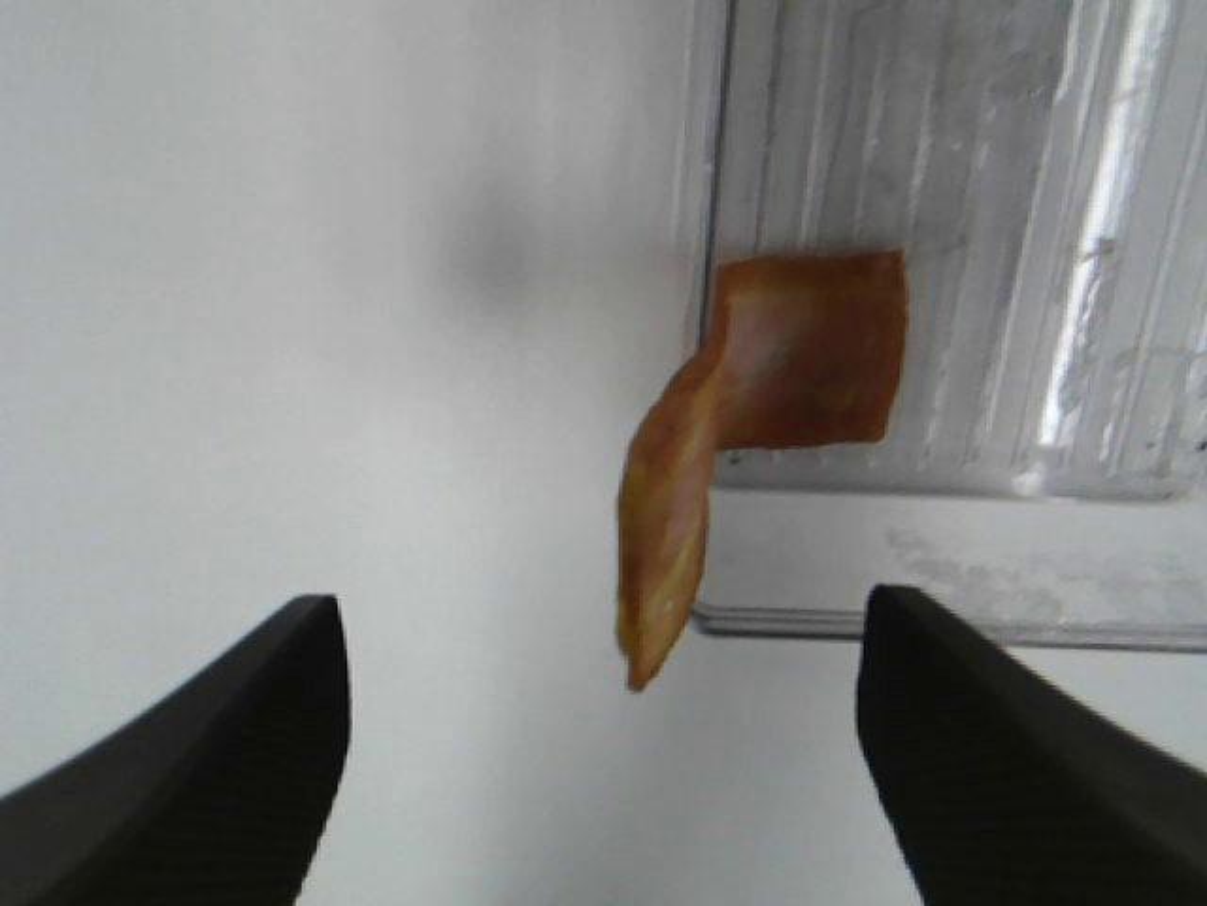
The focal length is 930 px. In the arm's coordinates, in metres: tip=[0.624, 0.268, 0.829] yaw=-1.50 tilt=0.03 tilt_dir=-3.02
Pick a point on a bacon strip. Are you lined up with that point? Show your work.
Bacon strip: at (798, 359)
Spot straight below the gripper: (598, 607)
Error right in the image ≈ 0.045 m
Error up in the image ≈ 0.009 m
Image right, in the arm's axes = (cos(yaw), sin(yaw)) = (cos(-1.50), sin(-1.50)) = (0.071, -0.997)
Image up, in the arm's axes = (-sin(yaw), cos(yaw)) = (0.997, 0.071)
Move = error right × image right + error up × image up = 0.045 × (0.071, -0.997) + 0.009 × (0.997, 0.071) = (0.012, -0.044) m
New position = tip + move = (0.624, 0.268) + (0.012, -0.044) = (0.636, 0.224) m
Length of the move = √(0.012² + (-0.044)²) = 0.046 m
Lined up (within 0.02 m)? 0.046 ≥ 0.02, so no
